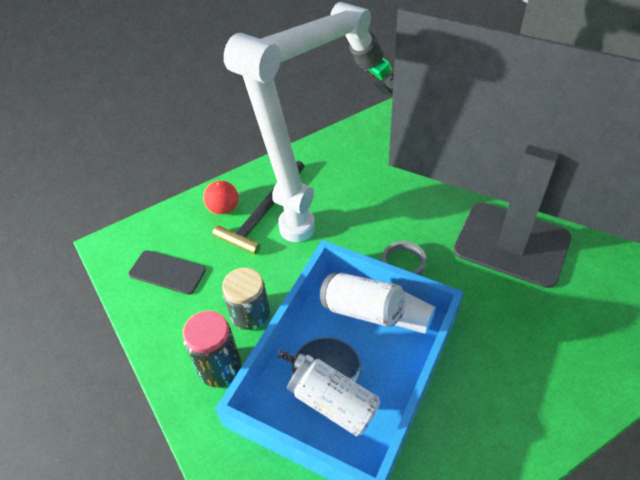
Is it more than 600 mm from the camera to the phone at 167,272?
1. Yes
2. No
1
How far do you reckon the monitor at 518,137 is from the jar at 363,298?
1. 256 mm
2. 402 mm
2
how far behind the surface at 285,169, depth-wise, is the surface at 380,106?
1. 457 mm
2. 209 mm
1
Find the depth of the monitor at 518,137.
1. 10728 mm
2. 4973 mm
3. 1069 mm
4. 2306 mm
3
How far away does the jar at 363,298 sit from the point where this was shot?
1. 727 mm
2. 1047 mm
2
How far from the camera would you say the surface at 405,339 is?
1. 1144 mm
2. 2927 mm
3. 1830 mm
1
